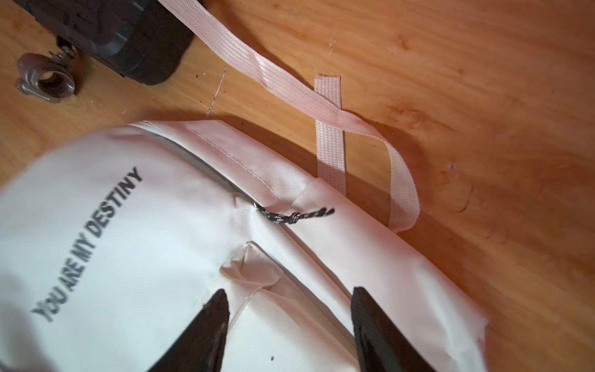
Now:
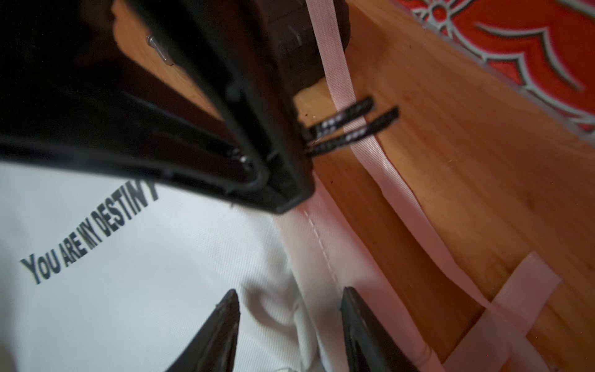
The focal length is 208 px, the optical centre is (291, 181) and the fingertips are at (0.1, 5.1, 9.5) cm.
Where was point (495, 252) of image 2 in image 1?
[387, 103]
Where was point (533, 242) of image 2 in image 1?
[414, 77]
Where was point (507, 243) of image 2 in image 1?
[394, 90]
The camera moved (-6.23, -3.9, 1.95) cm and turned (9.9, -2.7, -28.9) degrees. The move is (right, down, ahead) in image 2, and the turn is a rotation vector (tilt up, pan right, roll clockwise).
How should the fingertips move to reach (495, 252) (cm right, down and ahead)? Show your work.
Same point in image 1: (387, 103)
Lens distortion: small
Corrected for the turn = (387, 103) rotated by (-9.9, 2.7, 28.9) degrees = (413, 196)
Parallax in x = 413 − 495 = -82 px
Pixels from centre = 413 − 291 = 122 px
Depth = (focal length × move right − pixels from centre × move ahead) ÷ parallax = (208 × (-6.23) − 122 × 1.95) ÷ (-82) = (-1295.84 − 237.9) ÷ (-82) = -1533.74 ÷ (-82) = 18.7 cm
Right of the camera ≈ 18.4 cm
Down from the camera ≈ 6.0 cm
From the fingertips = (right, down, depth) − fingertips = (18.4, 6.0, 18.7) − (0.1, 5.1, 9.5) = (18.3, 0.9, 9.2) cm
Between the fingers? no
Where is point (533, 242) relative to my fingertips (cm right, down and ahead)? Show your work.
Same point in image 1: (414, 77)
Lens distortion: small
Corrected for the turn = (414, 77) rotated by (-9.9, 2.7, 28.9) degrees = (448, 187)
Parallax in x = 448 − 533 = -85 px
Pixels from centre = 448 − 291 = 157 px
Depth = (focal length × move right − pixels from centre × move ahead) ÷ parallax = (208 × (-6.23) − 157 × 1.95) ÷ (-85) = (-1295.84 − 306.15) ÷ (-85) = -1601.99 ÷ (-85) = 18.8 cm
Right of the camera ≈ 22.0 cm
Down from the camera ≈ 5.2 cm
From the fingertips = (right, down, depth) − fingertips = (22.0, 5.2, 18.8) − (0.1, 5.1, 9.5) = (21.9, 0.1, 9.3) cm
Between the fingers? no
